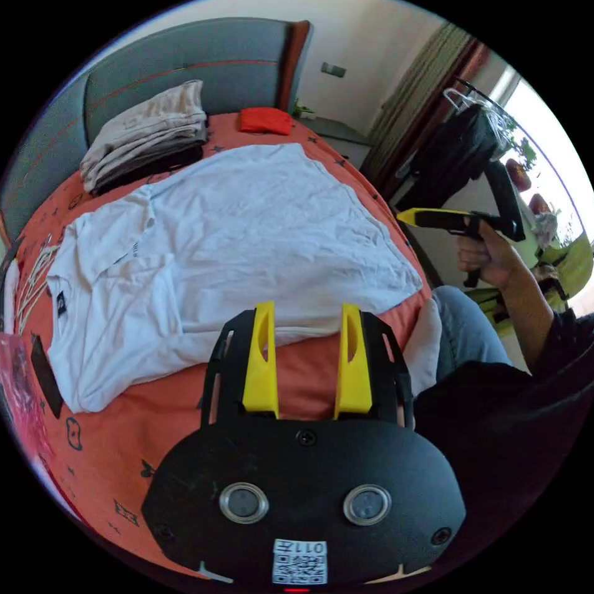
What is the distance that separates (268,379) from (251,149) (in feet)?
1.685

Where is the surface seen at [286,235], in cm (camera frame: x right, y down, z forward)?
(-1.8, -10.0, 27.6)

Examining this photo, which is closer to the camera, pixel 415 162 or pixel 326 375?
pixel 326 375

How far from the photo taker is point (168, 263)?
21.9 cm

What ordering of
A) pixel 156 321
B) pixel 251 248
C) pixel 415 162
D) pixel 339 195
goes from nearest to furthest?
pixel 156 321, pixel 251 248, pixel 339 195, pixel 415 162

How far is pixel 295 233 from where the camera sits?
0.282m

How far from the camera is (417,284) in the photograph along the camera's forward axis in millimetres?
305

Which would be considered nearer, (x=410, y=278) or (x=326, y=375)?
(x=326, y=375)

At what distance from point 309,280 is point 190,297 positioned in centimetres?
16.8

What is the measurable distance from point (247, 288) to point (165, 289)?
0.385ft

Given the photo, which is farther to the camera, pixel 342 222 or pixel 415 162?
pixel 415 162

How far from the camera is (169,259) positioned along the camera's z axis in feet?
0.727

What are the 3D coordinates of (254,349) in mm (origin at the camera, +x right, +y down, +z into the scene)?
(-21, 26, 83)

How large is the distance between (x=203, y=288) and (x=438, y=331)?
1.304ft

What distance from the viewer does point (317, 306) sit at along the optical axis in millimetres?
245

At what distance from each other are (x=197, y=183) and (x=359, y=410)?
1.444 ft

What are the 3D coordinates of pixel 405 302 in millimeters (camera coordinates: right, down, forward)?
(205, 9, 294)

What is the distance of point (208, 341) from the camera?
19.4cm

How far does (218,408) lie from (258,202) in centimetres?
33.0

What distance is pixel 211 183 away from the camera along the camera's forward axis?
11.74 inches

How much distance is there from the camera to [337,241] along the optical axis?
11.52 inches

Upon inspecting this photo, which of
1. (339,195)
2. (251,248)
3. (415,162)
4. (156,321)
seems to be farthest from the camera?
(415,162)

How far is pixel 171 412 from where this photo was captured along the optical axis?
152 millimetres
